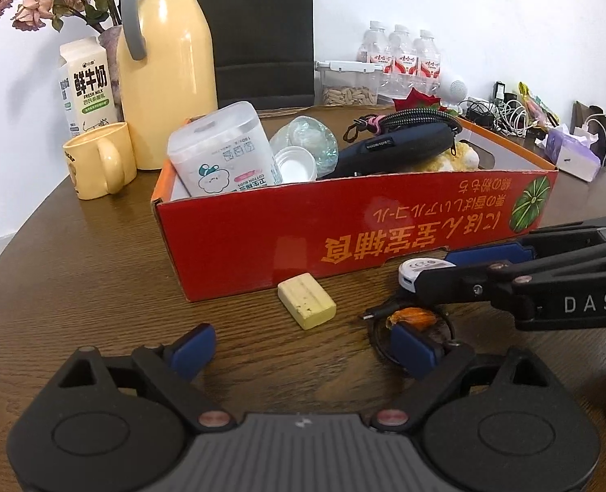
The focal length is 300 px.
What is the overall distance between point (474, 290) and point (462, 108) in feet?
2.348

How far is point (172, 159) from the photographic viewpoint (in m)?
0.176

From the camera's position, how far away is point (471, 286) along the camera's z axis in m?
0.128

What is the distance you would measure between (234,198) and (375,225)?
84 millimetres

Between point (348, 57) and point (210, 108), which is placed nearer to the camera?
point (210, 108)

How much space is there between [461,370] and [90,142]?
0.396 metres

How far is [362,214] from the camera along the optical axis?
0.172m

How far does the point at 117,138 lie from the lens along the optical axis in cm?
30.7

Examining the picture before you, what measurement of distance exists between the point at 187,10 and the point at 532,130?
2.852 feet

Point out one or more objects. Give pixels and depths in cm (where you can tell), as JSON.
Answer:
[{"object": "brown table", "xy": [82, 268], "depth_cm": 21.1}, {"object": "yellow block", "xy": [306, 301], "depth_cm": 16.7}, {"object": "black cable", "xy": [388, 313]}, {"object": "yellow mug", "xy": [99, 160], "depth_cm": 29.5}, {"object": "red box", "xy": [347, 227], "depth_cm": 17.5}]

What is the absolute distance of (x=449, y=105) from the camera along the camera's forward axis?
2.053 feet

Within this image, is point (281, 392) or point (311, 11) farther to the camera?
point (311, 11)

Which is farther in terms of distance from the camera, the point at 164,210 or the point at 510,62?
the point at 510,62

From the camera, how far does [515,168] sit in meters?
0.257

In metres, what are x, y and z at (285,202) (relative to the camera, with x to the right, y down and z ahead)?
(-0.009, -0.022, 0.153)

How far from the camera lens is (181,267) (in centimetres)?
16.1

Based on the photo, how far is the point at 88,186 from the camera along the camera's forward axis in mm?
310

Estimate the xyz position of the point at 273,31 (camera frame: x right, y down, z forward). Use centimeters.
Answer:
(-5.0, -36.6, 42.1)
